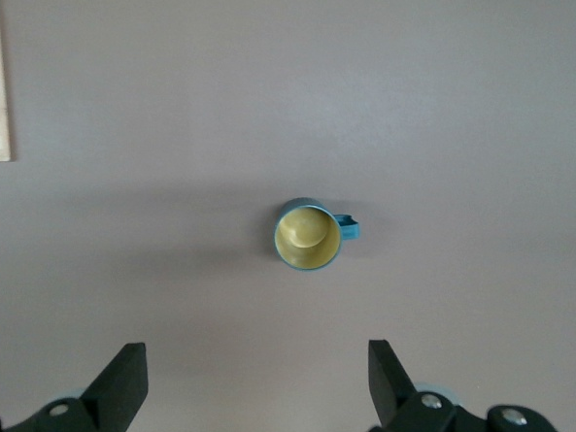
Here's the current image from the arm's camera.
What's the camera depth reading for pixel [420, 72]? 51 cm
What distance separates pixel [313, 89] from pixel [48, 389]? 62 cm
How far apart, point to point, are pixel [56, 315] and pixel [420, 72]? 64 cm
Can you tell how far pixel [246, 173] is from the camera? 53 cm
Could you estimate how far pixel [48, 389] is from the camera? 59 cm
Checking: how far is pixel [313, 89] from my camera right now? 51 cm
